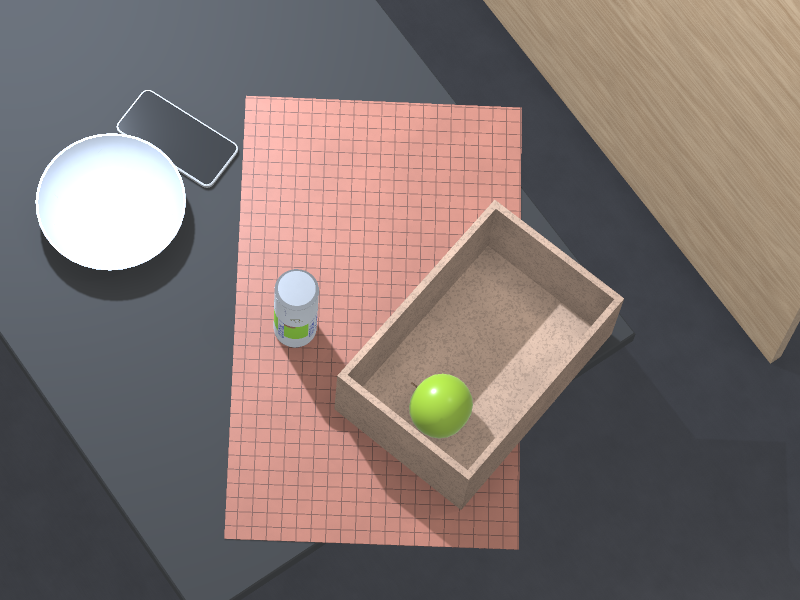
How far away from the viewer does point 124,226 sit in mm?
3333

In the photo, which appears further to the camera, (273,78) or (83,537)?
(83,537)

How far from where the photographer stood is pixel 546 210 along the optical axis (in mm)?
4057

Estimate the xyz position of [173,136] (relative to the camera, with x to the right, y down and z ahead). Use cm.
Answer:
(-28.7, -20.7, 337.7)

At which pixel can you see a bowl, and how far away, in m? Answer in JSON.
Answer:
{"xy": [110, 201], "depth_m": 3.344}

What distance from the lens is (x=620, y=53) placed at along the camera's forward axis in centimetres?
382.5

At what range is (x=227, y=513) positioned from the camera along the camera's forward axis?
320.5cm

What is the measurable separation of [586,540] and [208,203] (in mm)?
864

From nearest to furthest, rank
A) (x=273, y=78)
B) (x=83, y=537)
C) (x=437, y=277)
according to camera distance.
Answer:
(x=437, y=277)
(x=273, y=78)
(x=83, y=537)

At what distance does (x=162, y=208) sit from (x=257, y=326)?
0.641 feet

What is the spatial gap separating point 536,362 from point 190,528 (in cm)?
47.5

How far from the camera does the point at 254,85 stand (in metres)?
3.419

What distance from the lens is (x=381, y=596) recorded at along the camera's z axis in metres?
3.820

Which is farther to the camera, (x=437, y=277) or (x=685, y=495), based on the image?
(x=685, y=495)

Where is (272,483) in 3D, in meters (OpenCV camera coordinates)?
(-0.154, 0.222, 3.222)

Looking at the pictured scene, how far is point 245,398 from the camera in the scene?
326.0 centimetres

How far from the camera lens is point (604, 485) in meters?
3.899

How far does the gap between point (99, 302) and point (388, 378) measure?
0.371 m
